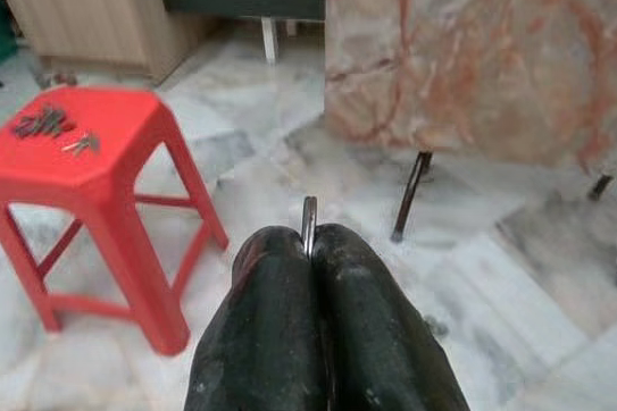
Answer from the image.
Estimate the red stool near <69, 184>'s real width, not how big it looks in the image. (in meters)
~0.388 m
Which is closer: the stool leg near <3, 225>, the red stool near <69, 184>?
the red stool
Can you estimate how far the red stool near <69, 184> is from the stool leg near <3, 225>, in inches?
~8.1 in
